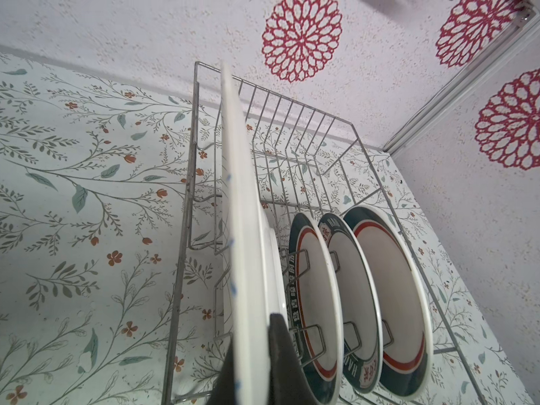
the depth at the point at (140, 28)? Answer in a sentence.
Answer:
The camera is 15.6 inches from the point at (140, 28).
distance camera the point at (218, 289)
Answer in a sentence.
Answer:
The depth is 11.9 inches.
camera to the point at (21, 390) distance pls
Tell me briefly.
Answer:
Somewhere near 7.5 inches.
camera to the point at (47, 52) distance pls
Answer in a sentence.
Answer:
The point at (47, 52) sits about 15.3 inches away.
